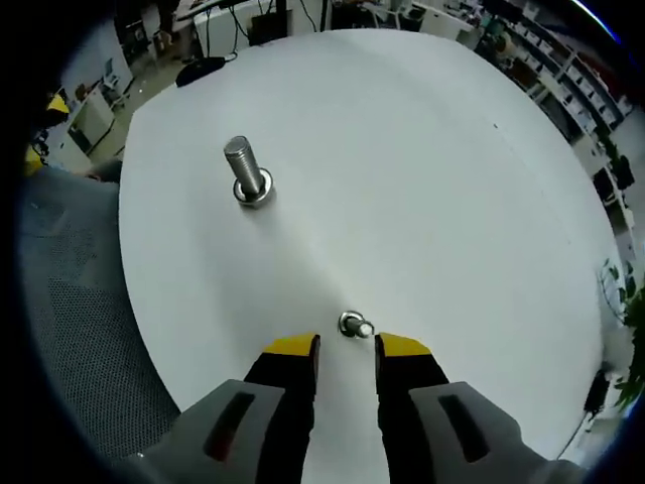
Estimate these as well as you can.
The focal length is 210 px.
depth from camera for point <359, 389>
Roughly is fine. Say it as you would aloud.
fourteen centimetres
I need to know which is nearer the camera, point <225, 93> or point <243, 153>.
point <243, 153>
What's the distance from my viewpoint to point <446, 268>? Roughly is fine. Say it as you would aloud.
seventeen centimetres
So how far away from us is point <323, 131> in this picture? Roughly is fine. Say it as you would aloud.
twenty-one centimetres
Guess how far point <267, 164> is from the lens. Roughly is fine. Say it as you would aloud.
nineteen centimetres
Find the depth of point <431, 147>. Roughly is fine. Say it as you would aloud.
twenty-two centimetres
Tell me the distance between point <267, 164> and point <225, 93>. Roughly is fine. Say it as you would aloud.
nineteen centimetres
